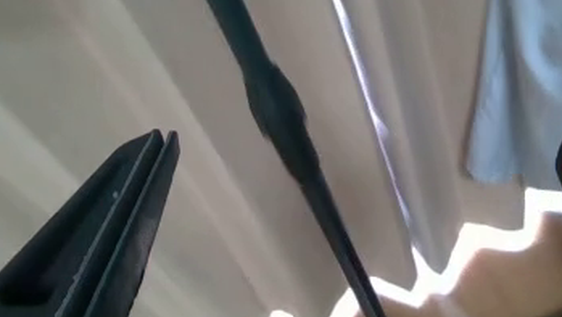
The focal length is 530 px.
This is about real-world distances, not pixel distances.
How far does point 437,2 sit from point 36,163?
0.458m

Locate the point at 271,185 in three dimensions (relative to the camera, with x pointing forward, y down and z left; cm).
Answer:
(69.9, 3.6, 1.2)

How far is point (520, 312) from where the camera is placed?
3.083 feet

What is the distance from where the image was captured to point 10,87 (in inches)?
20.03

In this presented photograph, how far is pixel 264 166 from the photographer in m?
0.672

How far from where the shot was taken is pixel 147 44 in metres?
0.515

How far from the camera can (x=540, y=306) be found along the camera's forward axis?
93.5 cm

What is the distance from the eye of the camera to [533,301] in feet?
3.097

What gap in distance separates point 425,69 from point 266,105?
14.46 inches

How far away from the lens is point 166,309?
2.603ft

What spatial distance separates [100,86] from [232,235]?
28.4 cm

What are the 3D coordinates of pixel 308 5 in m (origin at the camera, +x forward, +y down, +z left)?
(0.526, -0.152, -0.028)

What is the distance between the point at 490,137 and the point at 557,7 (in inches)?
9.22

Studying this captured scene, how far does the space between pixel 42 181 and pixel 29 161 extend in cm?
2.8

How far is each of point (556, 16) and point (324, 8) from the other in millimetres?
232

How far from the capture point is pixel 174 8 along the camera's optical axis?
0.507 m

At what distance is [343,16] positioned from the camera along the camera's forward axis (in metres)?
0.541

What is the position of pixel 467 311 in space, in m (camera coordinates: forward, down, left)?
(0.975, 0.294, -0.357)
